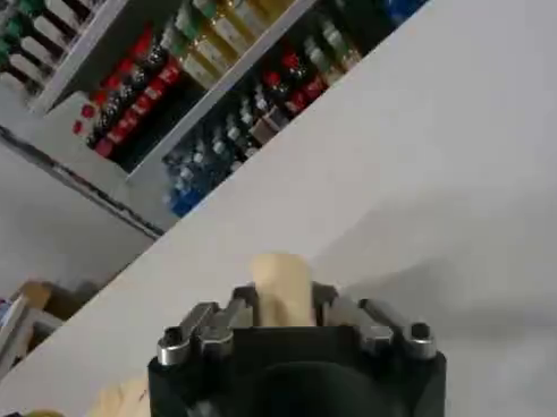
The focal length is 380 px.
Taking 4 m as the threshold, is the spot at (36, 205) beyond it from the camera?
No.

